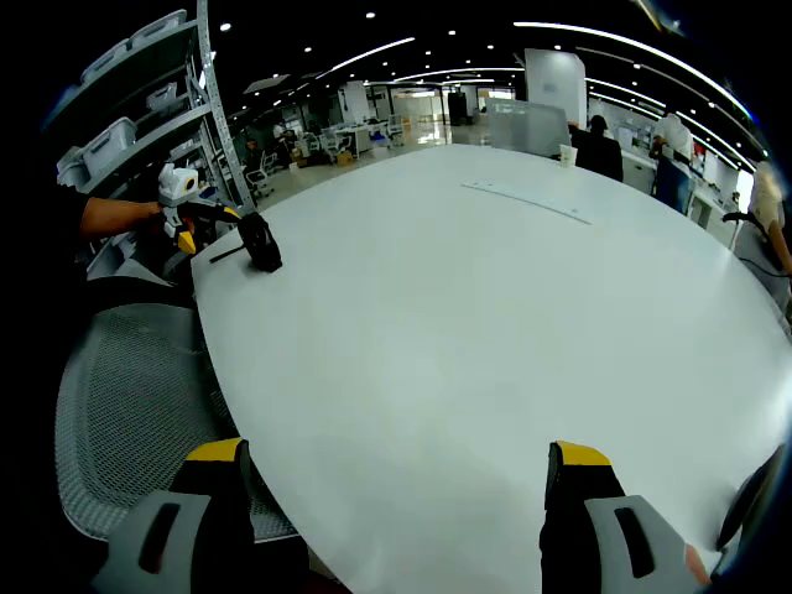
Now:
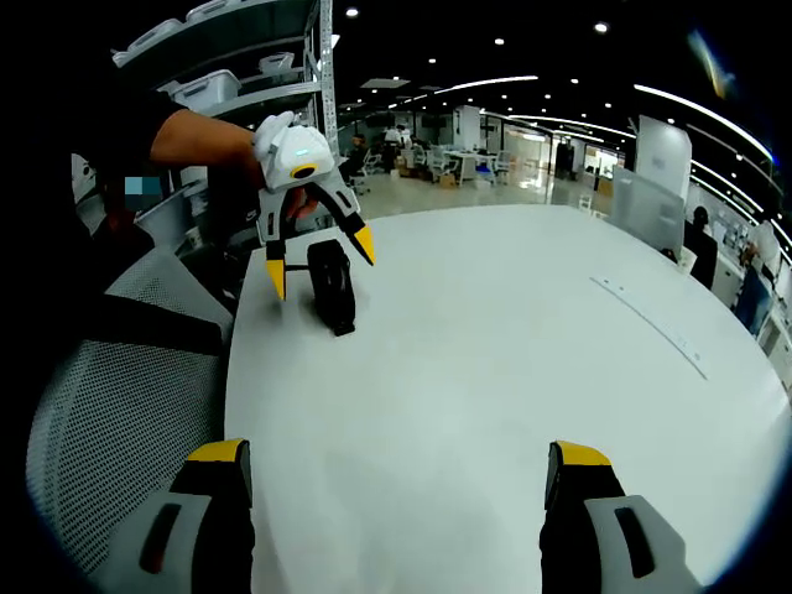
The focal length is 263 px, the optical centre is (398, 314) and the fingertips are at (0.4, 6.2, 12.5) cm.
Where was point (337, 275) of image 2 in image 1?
[261, 233]
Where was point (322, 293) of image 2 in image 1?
[255, 250]
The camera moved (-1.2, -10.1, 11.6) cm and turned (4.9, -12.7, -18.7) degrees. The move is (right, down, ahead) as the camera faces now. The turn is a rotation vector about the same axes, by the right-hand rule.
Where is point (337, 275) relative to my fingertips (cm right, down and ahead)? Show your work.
Match in image 1: (261, 233)
Lens distortion: too large to triangulate
Depth ≈ 29.6 cm
Right of the camera ≈ -7.1 cm
Down from the camera ≈ -4.5 cm
From the fingertips = (right, down, depth) - fingertips = (-7.1, -4.5, 29.6) - (0.4, 6.2, 12.5) = (-7.5, -10.7, 17.1) cm
Between the fingers? no
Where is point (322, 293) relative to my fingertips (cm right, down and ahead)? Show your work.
Match in image 1: (255, 250)
Lens distortion: too large to triangulate
Depth ≈ 29.8 cm
Right of the camera ≈ -8.9 cm
Down from the camera ≈ -2.4 cm
From the fingertips = (right, down, depth) - fingertips = (-8.9, -2.4, 29.8) - (0.4, 6.2, 12.5) = (-9.3, -8.6, 17.3) cm
Between the fingers? no
